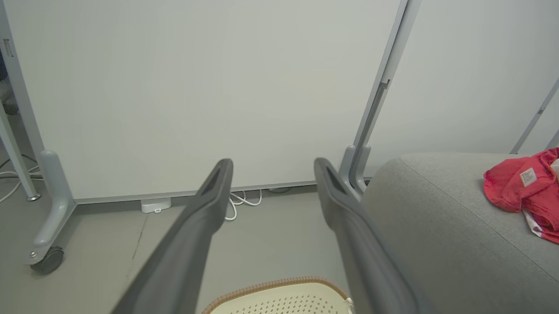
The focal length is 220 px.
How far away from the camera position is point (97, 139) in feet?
1.855

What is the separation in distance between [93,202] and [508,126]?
6.005 feet

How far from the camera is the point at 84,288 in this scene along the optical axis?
0.498m

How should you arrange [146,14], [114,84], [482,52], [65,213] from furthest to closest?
[482,52]
[65,213]
[114,84]
[146,14]

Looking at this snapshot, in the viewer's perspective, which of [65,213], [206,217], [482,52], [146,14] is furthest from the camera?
[482,52]

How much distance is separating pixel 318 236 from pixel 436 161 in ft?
1.377

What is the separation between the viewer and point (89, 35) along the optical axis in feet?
1.481

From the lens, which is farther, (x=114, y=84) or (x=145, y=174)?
(x=145, y=174)

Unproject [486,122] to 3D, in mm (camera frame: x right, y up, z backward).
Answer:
(1001, 164, -1014)

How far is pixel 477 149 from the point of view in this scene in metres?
1.109

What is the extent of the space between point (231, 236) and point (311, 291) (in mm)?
325

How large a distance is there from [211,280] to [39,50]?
659mm

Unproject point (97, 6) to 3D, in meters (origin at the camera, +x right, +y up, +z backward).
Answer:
(-0.386, 0.319, -0.431)

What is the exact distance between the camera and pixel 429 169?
527 mm

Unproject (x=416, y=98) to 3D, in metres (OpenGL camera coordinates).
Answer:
(0.527, 0.224, -0.821)

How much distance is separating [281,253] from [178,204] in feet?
1.315

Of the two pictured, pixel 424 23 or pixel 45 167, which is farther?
pixel 424 23

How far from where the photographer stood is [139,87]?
533 mm

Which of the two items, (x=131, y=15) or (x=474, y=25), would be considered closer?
(x=131, y=15)

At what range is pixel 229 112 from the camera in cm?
63.6

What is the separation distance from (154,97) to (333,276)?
68.6 centimetres

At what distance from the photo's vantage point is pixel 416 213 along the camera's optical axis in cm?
49.8

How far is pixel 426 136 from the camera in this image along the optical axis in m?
0.947
